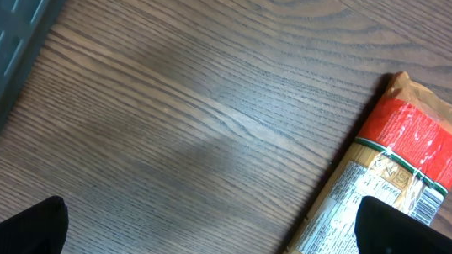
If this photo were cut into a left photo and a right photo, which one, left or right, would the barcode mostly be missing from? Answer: left
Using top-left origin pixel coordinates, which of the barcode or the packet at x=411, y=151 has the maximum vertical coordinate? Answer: the barcode
